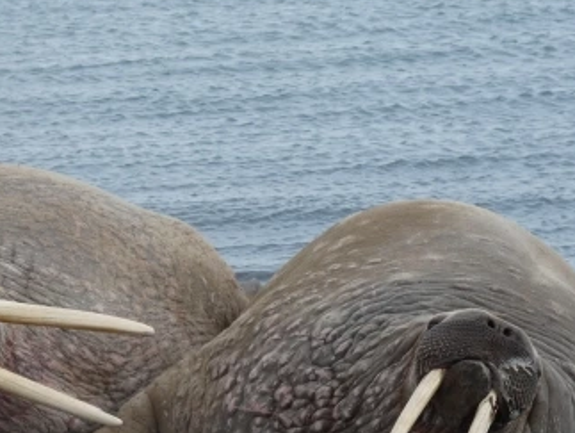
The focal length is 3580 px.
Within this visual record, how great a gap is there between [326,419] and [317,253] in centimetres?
205

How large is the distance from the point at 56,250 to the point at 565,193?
30.2m

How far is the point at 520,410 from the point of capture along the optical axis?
482 inches

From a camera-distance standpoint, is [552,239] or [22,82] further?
[22,82]

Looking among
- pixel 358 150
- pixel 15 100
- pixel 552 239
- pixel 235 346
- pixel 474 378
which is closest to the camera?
pixel 474 378

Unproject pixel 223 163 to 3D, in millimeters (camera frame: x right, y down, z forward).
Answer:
(-899, -749, 50292)

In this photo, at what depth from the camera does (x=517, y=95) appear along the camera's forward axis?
5927 cm

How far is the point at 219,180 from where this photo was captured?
47.7 meters

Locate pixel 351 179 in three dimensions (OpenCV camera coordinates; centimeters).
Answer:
(86, -50, 4828)

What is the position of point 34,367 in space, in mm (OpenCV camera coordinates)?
(-1089, 652, 15413)

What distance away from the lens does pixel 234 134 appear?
5399 cm

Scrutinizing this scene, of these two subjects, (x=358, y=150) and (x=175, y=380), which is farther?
(x=358, y=150)

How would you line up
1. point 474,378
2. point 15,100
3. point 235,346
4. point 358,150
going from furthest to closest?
point 15,100, point 358,150, point 235,346, point 474,378

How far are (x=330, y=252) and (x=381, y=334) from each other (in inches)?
72.4

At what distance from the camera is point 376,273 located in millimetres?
14396

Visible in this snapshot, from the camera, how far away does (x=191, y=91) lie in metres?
61.2

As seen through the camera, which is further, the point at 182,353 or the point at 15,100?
the point at 15,100

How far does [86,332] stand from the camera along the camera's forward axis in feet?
53.0

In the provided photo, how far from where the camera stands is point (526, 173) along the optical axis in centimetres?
4923

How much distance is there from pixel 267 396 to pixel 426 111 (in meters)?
44.0

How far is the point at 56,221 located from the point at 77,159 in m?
34.8

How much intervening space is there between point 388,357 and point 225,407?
1.27 metres

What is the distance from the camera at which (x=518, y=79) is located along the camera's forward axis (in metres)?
62.2
